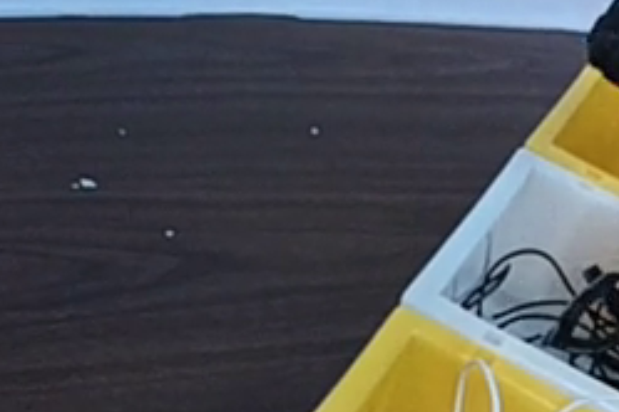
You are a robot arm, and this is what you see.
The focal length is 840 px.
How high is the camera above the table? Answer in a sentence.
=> The camera is at 28.6 cm.
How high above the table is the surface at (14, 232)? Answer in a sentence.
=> It's 0.0 cm up.
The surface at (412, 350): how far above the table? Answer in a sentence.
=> It's 7.2 cm up.
